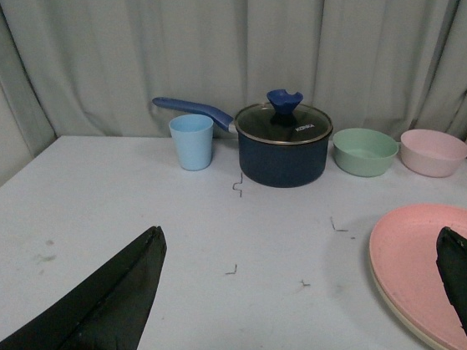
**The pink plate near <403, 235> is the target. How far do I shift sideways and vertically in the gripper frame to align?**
18.1 centimetres right, 24.5 centimetres down

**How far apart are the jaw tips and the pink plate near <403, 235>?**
40.0 centimetres

